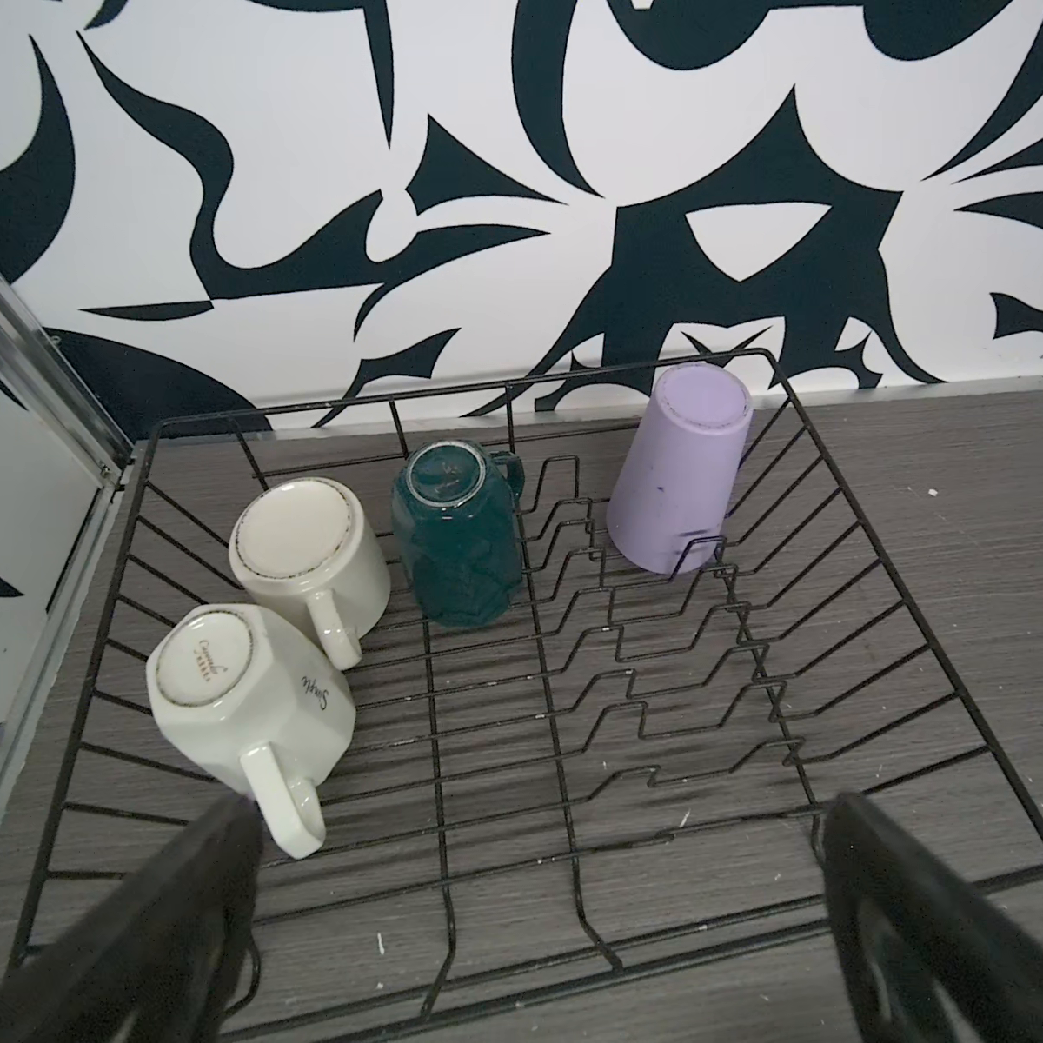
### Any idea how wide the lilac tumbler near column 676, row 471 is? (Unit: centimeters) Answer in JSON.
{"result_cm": 7}

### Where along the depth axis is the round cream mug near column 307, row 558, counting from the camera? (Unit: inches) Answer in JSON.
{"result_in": 13}

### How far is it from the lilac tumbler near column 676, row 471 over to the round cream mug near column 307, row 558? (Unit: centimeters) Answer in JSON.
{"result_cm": 23}

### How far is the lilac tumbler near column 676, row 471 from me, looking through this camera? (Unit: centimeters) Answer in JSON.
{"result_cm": 38}

